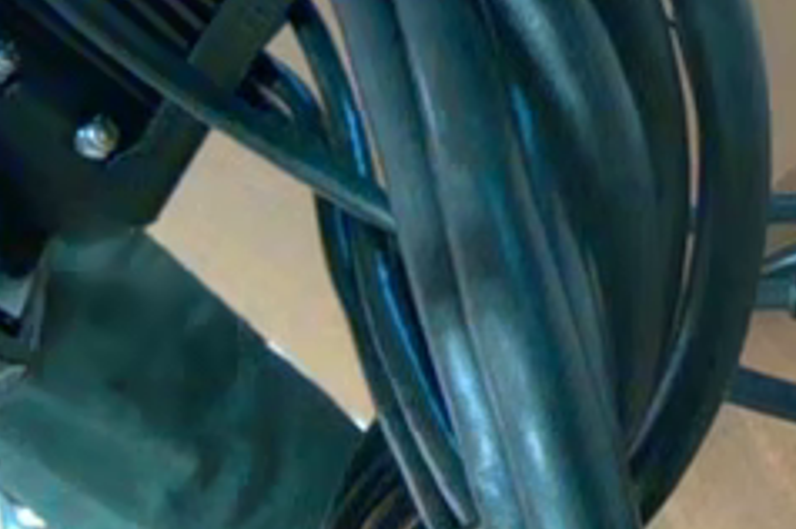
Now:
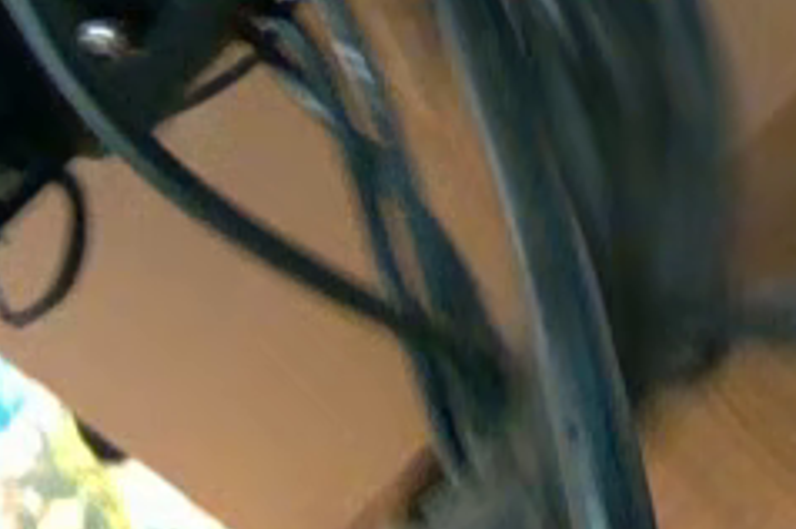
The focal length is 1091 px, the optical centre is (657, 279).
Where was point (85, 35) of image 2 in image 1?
moved
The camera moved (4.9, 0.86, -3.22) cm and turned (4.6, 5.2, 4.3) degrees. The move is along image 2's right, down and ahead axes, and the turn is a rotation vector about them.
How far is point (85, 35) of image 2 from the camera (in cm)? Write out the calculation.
In image 1: it moved, so can't triangulate
Depth by eye ≈ 20.6 cm
